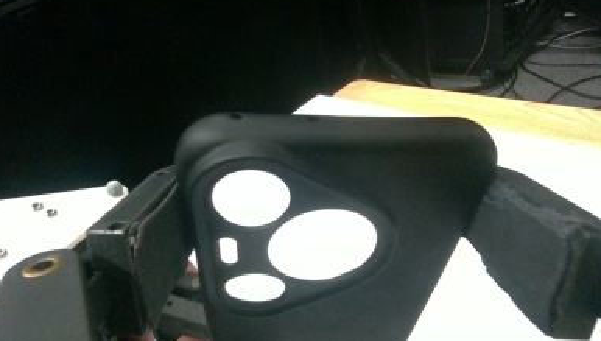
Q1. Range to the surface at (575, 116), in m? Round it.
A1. It's about 0.40 m away.

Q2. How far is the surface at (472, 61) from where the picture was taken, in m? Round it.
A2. 1.48 m or so.

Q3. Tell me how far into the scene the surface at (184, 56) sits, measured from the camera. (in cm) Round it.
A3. It's roughly 101 cm from the lens.

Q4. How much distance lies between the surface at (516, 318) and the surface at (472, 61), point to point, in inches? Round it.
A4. It's about 59 in.

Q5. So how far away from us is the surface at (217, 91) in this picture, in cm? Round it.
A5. Depth: 112 cm.

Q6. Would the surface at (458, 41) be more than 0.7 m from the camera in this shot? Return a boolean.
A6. true

